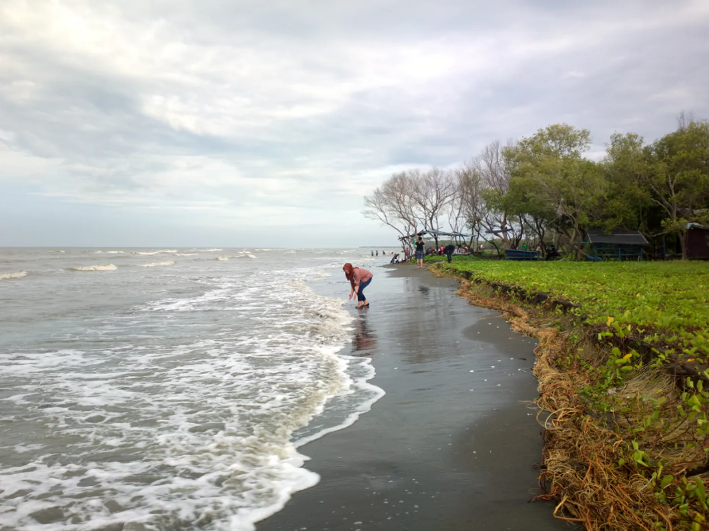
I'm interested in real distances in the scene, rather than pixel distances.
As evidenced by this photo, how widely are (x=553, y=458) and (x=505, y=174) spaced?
1667 inches

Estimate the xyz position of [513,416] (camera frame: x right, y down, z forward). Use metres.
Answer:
(1.49, 1.42, 4.15)

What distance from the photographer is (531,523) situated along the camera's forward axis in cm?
256

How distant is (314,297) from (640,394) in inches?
484

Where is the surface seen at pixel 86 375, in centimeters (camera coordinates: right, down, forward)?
(-369, 152, 590)

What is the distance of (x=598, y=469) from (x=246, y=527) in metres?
2.23

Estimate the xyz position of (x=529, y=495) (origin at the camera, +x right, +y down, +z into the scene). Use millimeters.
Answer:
(1125, 1488, 2856)

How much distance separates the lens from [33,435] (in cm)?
396

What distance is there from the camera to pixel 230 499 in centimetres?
295

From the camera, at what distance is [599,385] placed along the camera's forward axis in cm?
438

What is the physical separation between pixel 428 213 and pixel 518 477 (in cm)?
4453

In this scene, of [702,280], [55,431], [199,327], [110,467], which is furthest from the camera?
[702,280]

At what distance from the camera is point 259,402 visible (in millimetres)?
4843

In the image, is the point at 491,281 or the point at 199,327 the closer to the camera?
the point at 199,327

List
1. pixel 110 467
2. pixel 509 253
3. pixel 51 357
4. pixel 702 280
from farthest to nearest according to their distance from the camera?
pixel 509 253 > pixel 702 280 > pixel 51 357 > pixel 110 467

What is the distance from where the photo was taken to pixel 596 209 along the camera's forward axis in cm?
3224

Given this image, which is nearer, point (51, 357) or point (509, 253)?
point (51, 357)

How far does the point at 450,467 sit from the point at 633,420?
152cm

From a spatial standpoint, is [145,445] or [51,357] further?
[51,357]

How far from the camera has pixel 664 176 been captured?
28110 millimetres

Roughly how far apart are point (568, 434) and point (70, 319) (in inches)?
450

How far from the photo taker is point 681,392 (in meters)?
3.63

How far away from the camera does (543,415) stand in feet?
13.6
